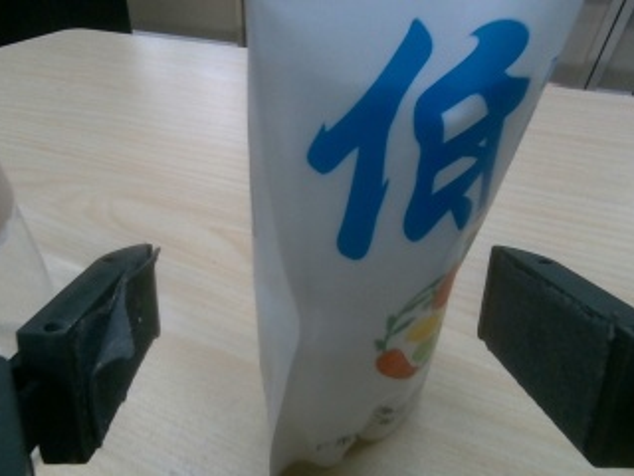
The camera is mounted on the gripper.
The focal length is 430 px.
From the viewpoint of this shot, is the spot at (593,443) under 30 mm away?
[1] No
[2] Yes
[1] No
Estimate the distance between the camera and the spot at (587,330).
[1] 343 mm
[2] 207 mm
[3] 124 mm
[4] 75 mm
[4] 75 mm
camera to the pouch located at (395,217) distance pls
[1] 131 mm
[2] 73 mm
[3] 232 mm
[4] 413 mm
[2] 73 mm
